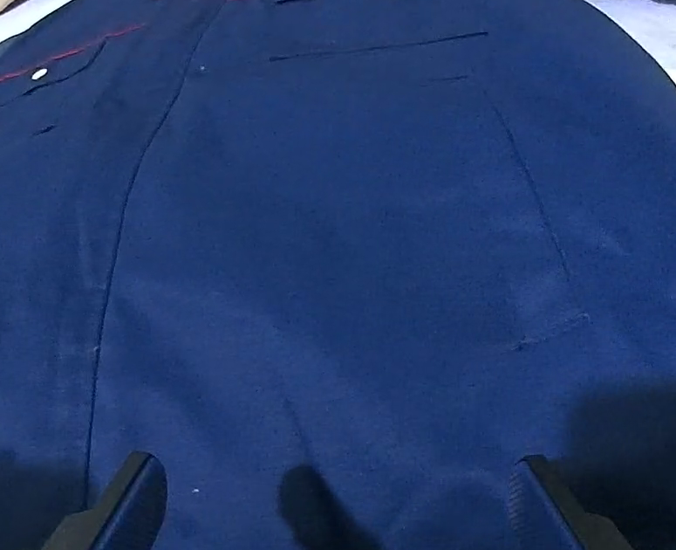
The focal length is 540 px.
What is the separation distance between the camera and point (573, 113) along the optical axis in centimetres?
25.5

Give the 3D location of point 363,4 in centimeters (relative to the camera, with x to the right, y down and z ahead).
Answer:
(1.8, -19.3, 35.3)

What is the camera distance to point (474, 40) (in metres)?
0.304

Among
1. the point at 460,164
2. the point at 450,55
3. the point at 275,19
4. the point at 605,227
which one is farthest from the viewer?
the point at 275,19

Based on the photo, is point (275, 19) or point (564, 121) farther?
point (275, 19)

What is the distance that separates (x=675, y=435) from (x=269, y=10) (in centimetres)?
37.5

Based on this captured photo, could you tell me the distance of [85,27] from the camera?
1.513ft

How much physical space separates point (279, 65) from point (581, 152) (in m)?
0.192

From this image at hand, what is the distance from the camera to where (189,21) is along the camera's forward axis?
0.402 metres

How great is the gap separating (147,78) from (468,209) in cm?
25.9

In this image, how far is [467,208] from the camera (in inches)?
9.29

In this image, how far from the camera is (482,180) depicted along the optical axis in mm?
244

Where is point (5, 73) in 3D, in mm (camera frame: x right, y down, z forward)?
(-333, -211, 448)

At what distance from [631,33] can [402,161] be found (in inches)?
7.77

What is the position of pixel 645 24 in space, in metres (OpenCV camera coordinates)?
(0.208, -0.174, 0.298)

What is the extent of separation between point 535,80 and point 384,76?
0.086 metres

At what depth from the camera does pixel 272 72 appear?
32.4 cm

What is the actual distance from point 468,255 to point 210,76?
0.222m

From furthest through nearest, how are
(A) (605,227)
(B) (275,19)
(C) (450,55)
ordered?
(B) (275,19)
(C) (450,55)
(A) (605,227)

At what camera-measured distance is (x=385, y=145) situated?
26.7 centimetres

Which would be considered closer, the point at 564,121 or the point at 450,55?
the point at 564,121

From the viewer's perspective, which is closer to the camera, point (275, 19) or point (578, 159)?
point (578, 159)

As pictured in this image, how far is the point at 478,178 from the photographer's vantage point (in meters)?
0.245
